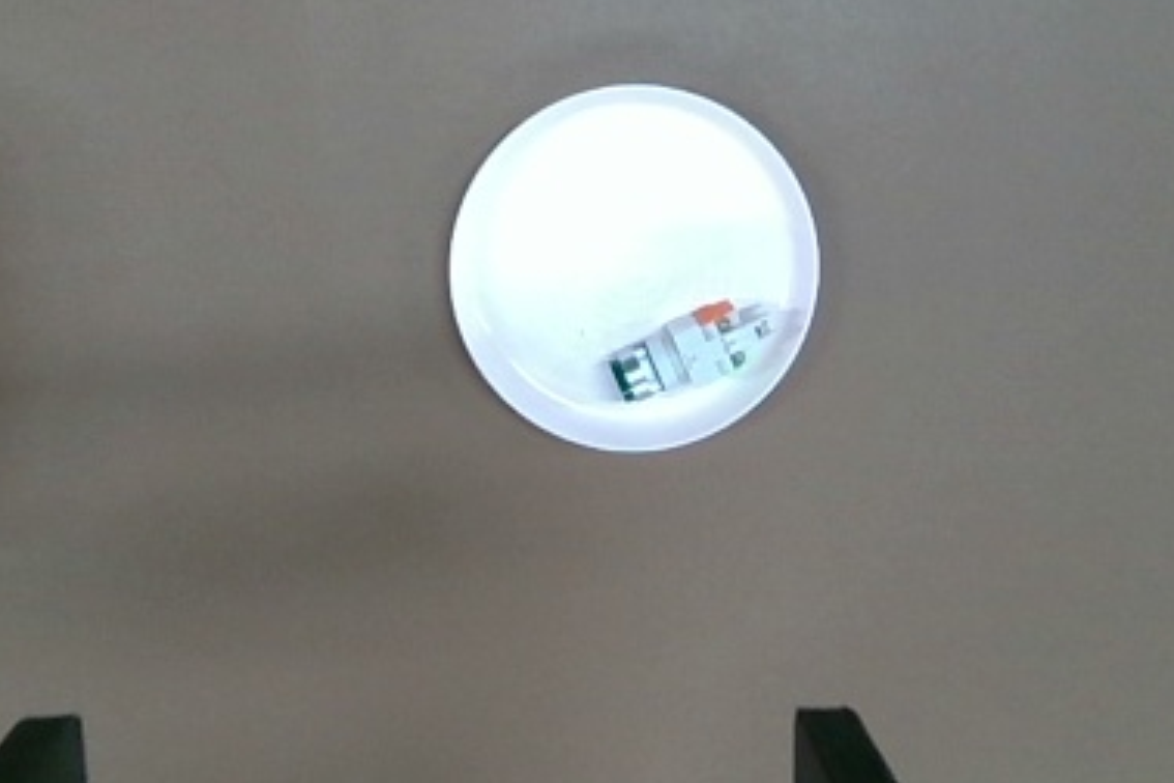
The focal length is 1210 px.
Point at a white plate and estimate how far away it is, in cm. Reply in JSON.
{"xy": [625, 212], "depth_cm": 61.1}
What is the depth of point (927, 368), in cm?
62.1
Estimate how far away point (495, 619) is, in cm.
64.6
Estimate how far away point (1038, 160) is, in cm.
60.6
